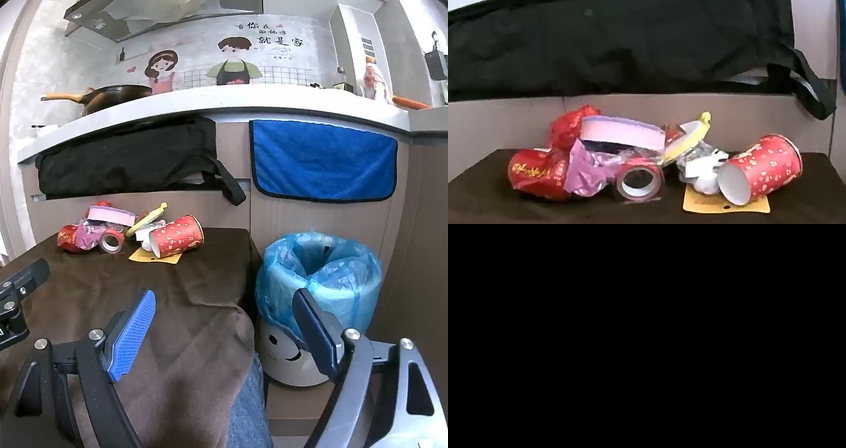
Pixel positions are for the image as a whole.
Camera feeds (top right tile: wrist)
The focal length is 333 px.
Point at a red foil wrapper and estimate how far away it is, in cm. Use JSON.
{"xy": [537, 172], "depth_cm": 38.7}
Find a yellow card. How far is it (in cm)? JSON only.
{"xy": [726, 205], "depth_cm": 37.0}
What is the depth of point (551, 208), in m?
0.380
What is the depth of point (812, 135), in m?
0.486
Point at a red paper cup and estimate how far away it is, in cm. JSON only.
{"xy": [765, 168], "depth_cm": 34.8}
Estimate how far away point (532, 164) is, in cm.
40.3
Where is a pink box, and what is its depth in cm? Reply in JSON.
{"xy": [622, 133], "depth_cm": 39.3}
